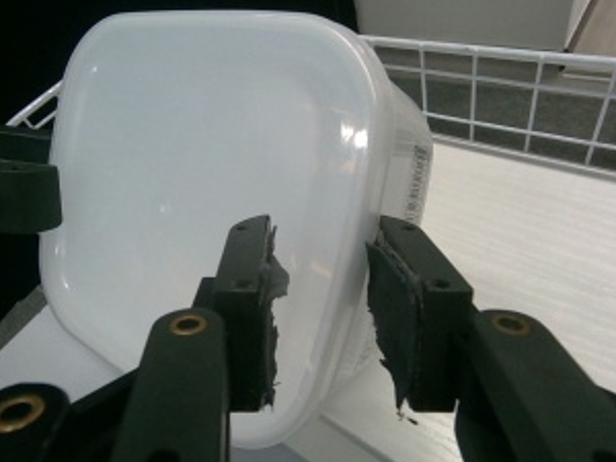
Out of pixel [602, 292] and pixel [15, 48], the one further from the camera is pixel [15, 48].
Seen from the camera, pixel [37, 327] lies at a depth of 48.9 cm.
From the viewpoint of this photo, pixel [575, 272] is 17.2 cm away.
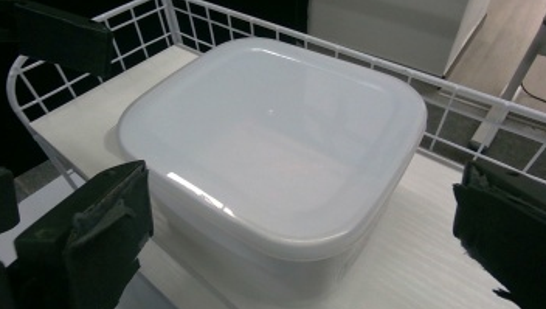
Out of pixel [101, 162] and pixel [433, 58], the one further from the camera is pixel [433, 58].
Seen from the camera, pixel [238, 232] lies at a depth of 11.7 cm.
From the viewpoint of this photo, pixel [194, 151] is 14.0 cm away.
